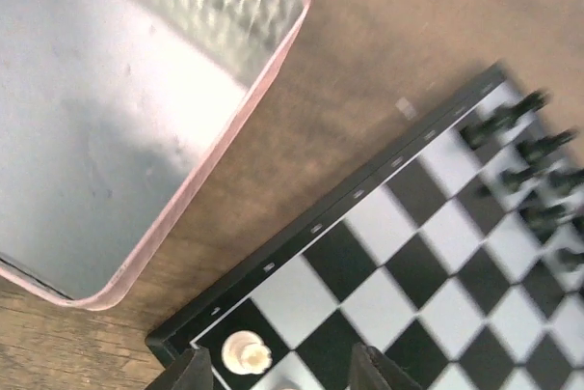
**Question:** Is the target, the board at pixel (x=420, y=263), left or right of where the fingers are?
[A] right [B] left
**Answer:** A

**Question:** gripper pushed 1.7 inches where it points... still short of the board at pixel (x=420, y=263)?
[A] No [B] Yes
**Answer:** B

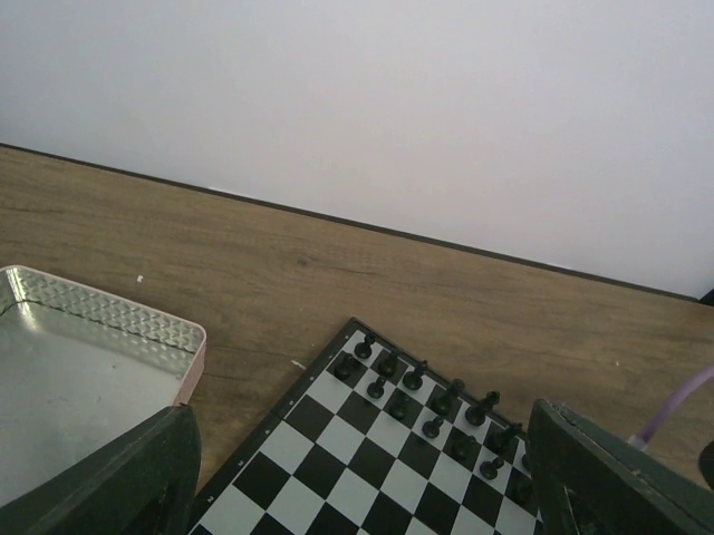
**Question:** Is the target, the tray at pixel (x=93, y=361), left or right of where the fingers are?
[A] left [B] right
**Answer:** A

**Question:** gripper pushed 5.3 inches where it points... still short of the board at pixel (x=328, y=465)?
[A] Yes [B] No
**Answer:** A

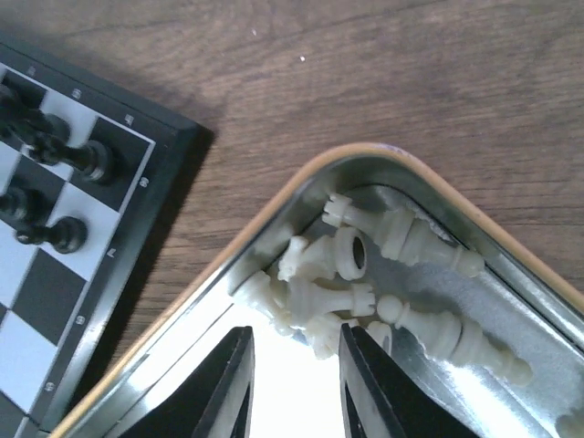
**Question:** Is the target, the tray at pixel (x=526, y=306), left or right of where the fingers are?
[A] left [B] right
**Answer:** B

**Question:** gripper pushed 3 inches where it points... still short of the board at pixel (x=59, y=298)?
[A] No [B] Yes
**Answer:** A

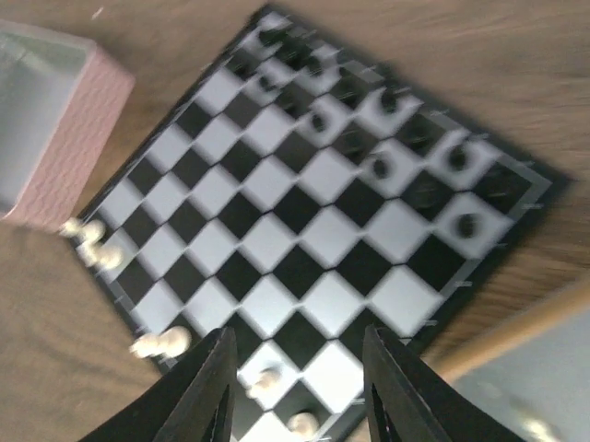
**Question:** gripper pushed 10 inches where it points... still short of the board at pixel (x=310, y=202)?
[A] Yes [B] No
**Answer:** B

